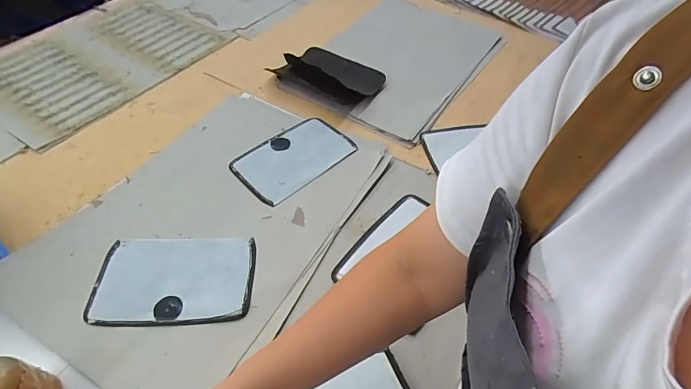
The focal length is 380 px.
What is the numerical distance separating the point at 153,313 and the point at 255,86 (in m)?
0.531

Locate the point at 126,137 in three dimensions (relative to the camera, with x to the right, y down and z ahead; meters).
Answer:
(-0.430, -0.112, 0.754)

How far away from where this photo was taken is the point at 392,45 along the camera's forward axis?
903 mm

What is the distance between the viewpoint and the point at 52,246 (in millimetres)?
579

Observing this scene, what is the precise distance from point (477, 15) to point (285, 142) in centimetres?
69.6

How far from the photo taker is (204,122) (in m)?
0.771

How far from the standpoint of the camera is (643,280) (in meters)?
0.167

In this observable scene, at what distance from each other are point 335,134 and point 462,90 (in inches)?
12.50

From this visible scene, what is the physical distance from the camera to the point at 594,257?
18.2cm

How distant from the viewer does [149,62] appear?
89.2 cm

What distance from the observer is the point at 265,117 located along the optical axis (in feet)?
2.652

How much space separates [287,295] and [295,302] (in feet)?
0.053

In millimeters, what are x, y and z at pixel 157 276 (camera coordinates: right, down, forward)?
(-275, 120, 563)

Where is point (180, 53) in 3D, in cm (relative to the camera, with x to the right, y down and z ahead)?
(-40.5, -34.4, 94.0)

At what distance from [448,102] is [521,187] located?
0.655 metres

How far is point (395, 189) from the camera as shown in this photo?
69.7cm

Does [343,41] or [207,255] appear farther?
[343,41]

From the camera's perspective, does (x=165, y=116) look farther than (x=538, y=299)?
Yes

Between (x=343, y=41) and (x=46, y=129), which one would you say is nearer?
(x=46, y=129)

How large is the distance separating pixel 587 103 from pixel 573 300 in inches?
3.86

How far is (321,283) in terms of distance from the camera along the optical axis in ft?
1.883

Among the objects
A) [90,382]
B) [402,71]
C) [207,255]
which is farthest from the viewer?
[402,71]

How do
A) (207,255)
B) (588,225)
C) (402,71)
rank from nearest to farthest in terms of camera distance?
(588,225)
(207,255)
(402,71)
